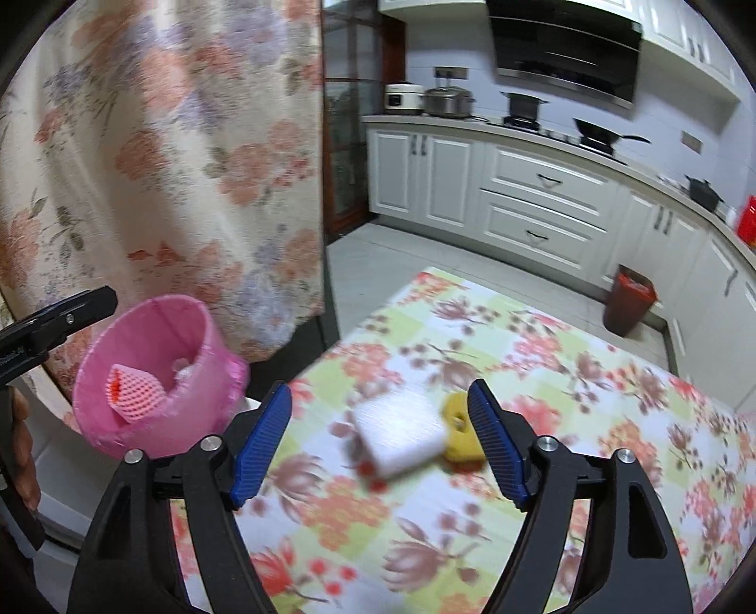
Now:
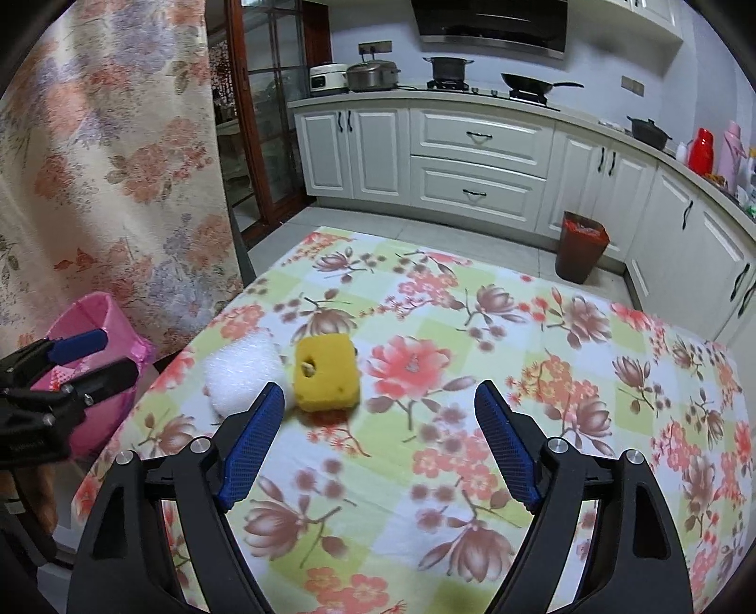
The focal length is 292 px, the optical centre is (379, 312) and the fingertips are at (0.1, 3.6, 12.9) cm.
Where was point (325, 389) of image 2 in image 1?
[475, 444]
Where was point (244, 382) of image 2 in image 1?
[409, 437]
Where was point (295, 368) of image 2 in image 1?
[446, 421]
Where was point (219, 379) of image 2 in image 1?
[378, 432]
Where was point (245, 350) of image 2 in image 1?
[405, 404]
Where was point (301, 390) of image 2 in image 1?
[455, 444]
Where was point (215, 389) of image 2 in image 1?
[373, 442]
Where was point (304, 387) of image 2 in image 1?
[458, 441]
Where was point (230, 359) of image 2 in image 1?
[389, 411]
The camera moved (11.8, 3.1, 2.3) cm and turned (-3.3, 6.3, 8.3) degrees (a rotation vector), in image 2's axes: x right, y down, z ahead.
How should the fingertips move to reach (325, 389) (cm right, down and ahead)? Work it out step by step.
In image 1: (475, 444)
Lens distortion: too large to triangulate
Depth ≈ 22.2 cm
Right of the camera ≈ -4.3 cm
Down from the camera ≈ 6.1 cm
Offset = (right, down, depth) - fingertips = (-4.3, 6.1, 22.2) - (0.1, 3.6, 12.9) = (-4.4, 2.5, 9.3) cm
Between the fingers? no
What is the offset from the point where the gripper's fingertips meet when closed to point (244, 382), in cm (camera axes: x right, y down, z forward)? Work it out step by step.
In image 1: (409, 437)
Lens distortion: too large to triangulate
Depth ≈ 20.4 cm
Right of the camera ≈ -10.5 cm
Down from the camera ≈ 5.5 cm
Offset = (right, down, depth) - fingertips = (-10.5, 5.5, 20.4) - (0.1, 3.6, 12.9) = (-10.6, 1.9, 7.5) cm
Between the fingers? no
